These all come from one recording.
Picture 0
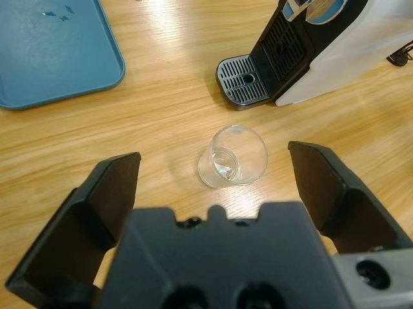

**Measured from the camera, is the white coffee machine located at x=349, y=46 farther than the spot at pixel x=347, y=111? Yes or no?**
No

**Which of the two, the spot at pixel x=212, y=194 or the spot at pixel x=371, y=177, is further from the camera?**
It would be the spot at pixel x=371, y=177.

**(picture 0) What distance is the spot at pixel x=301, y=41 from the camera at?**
The spot at pixel x=301, y=41 sits about 0.233 metres away.

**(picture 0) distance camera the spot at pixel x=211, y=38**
The depth is 0.339 metres.

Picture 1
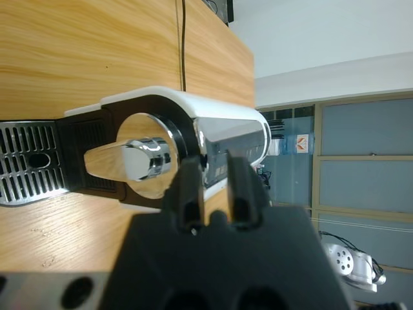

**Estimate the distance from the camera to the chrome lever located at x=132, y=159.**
Looks like 0.125 metres.

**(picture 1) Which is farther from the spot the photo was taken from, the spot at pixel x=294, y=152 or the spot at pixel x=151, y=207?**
Farther: the spot at pixel x=294, y=152

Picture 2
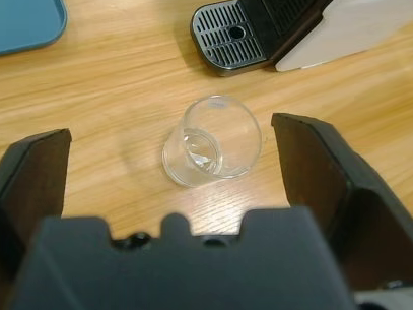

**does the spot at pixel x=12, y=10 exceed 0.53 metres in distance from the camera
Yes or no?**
No

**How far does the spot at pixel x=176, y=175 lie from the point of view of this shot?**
I'd say 0.297 metres.

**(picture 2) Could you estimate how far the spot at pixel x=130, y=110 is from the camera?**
Maybe 0.312 metres.

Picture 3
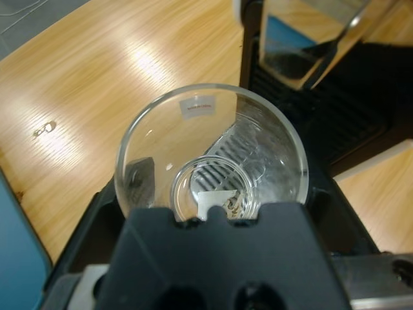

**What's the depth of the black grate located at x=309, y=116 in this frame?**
Estimated at 0.099 metres.

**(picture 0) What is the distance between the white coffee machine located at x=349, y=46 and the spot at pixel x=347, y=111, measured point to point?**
0.221 metres

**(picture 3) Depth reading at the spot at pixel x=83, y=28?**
About 0.267 metres.

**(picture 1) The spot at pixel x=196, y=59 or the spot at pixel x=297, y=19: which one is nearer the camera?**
Looks like the spot at pixel x=196, y=59.

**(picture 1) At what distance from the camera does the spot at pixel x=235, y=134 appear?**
It's roughly 0.172 metres from the lens.

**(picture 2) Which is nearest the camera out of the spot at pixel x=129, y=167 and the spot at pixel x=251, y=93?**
the spot at pixel x=129, y=167

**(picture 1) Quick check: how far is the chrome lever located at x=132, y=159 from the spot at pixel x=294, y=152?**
Roughly 2.009 metres.

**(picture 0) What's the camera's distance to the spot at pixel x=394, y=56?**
0.474 metres or so.

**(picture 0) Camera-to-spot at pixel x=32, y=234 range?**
It's about 0.216 metres away.

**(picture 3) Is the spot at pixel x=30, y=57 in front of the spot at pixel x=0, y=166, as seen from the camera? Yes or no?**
No

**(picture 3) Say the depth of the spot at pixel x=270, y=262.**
0.044 metres, roughly.

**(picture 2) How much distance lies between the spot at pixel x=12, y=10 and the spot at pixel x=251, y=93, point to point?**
0.277 metres or so.

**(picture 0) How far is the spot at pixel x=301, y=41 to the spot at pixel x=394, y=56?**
Estimated: 0.452 metres.

